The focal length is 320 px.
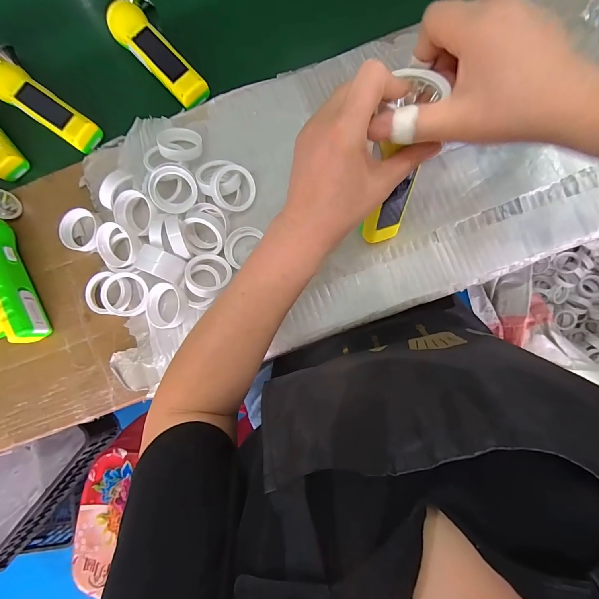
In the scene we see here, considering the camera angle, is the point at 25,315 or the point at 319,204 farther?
the point at 25,315

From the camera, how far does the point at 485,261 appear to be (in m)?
0.366

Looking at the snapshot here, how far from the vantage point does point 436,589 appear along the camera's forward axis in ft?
0.449

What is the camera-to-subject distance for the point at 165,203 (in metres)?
0.387

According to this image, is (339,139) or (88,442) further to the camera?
(88,442)

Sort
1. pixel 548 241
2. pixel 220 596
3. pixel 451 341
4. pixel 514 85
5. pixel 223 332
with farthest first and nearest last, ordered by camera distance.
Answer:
pixel 548 241 > pixel 451 341 > pixel 223 332 > pixel 514 85 > pixel 220 596

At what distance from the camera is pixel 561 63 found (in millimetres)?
178

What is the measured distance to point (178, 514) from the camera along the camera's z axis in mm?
197

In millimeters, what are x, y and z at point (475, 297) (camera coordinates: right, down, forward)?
(467, -5, 854)

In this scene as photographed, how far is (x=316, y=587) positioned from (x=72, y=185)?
517 millimetres

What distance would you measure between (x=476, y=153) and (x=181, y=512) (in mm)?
450

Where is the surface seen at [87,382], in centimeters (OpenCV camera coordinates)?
(-25.9, 10.2, 39.3)

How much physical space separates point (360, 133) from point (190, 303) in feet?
0.858

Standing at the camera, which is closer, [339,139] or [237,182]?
[339,139]

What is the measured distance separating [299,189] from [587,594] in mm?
247

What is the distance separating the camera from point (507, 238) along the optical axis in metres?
0.366

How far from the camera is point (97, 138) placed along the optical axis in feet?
1.387

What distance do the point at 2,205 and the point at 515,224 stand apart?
628 mm

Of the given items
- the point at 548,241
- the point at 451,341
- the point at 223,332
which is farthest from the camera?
the point at 548,241

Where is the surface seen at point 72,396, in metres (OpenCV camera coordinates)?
(-0.275, 0.118, 0.391)

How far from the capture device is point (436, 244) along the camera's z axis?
14.61 inches

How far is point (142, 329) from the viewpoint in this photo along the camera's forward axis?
1.301 ft

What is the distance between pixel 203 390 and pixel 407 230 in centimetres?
28.1
